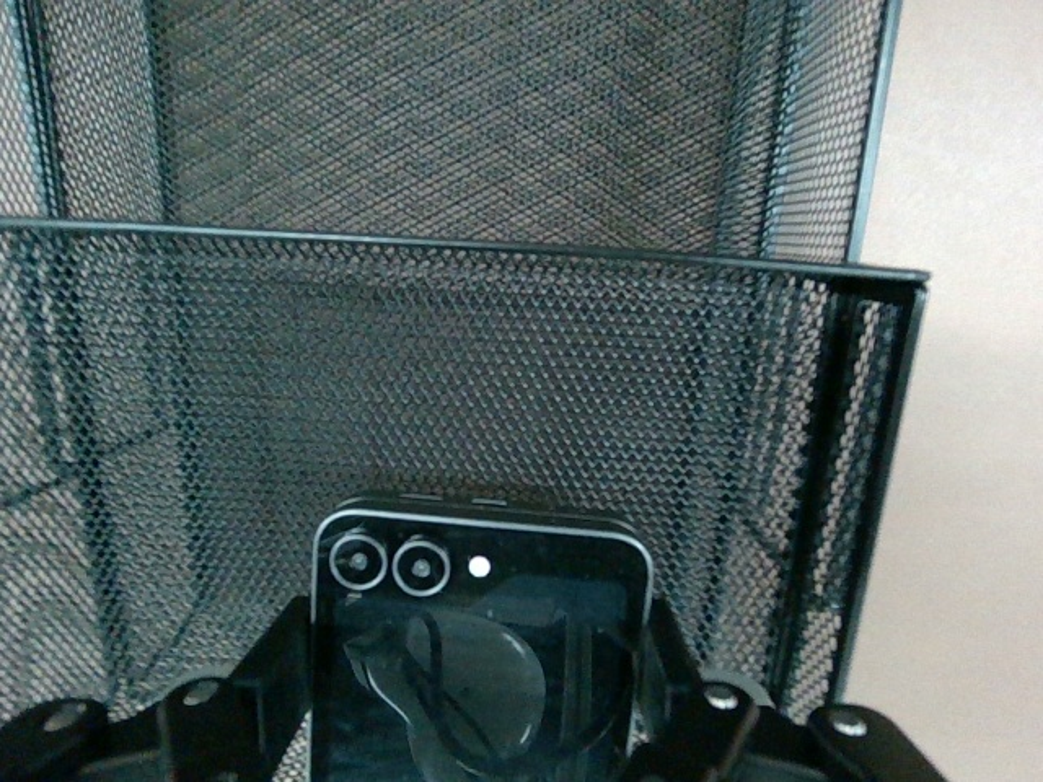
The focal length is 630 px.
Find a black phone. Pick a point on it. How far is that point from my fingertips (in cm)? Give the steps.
Where the fingertips would meet: pixel (484, 623), depth ≈ 16.4 cm
Black phone: pixel (476, 626), depth ≈ 13.4 cm
Ahead = object depth − fingertip depth = 13.4 − 16.4 = -3.0 cm
Right of the fingertips ≈ 0.0 cm
Down from the fingertips ≈ -1.0 cm
Total distance = √(ahead² + right² + down²) = √((-3.0)² + 0.0² + (-1.0)²) = 3.2 cm
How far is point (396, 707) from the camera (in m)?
0.136
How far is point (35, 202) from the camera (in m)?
0.203
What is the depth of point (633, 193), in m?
0.267
